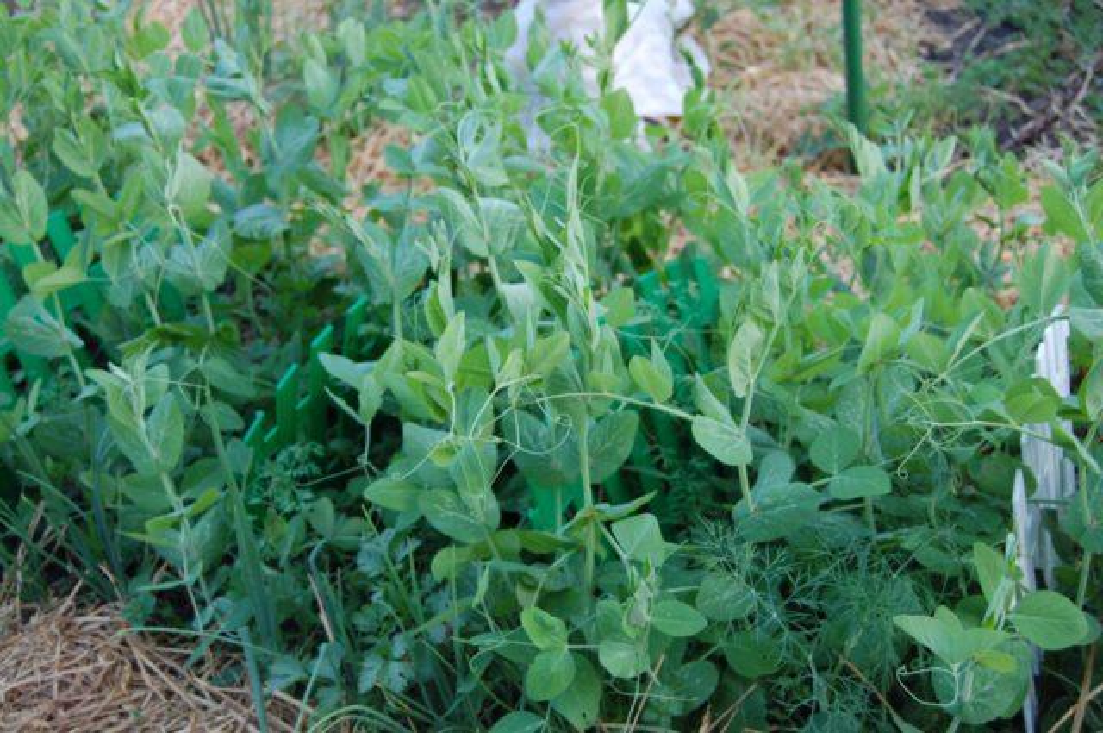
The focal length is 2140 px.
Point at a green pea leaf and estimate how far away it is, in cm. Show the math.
Pixel: (776, 511)
Edge pixels: (736, 526), (821, 495)
Size in the image = √((821 - 736)² + (526 - 495)²) = 90 px
Real size ≈ 7.5 cm
Distance = focal length · real size / size in the image = 2140 · 7.5 / 90 = 178.3 cm
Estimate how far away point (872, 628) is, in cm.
178.7
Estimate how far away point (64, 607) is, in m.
2.145
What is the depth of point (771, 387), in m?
1.893
